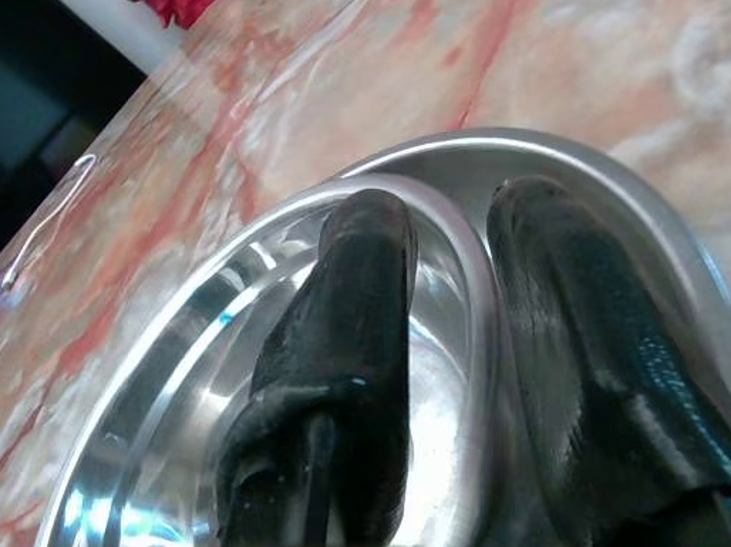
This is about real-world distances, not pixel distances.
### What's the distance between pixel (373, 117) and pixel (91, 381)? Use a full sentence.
Pixel (373, 117) and pixel (91, 381) sit about 21.3 cm from each other.

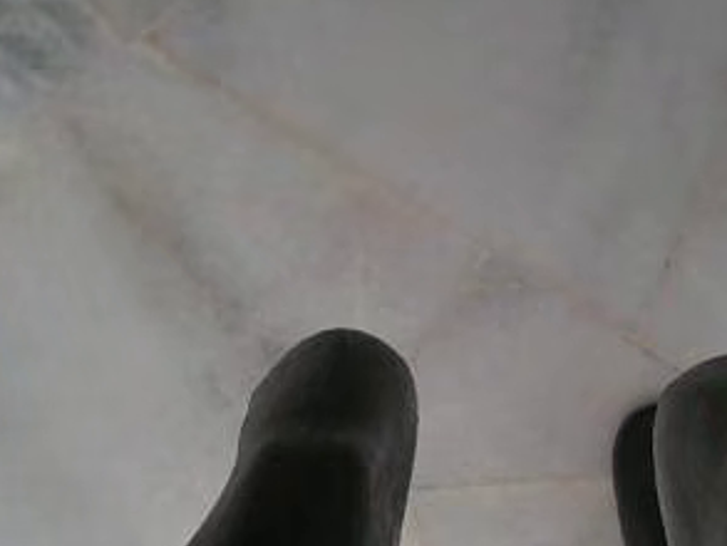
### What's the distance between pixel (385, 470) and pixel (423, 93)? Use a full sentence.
Pixel (385, 470) and pixel (423, 93) sit about 56.5 cm from each other.

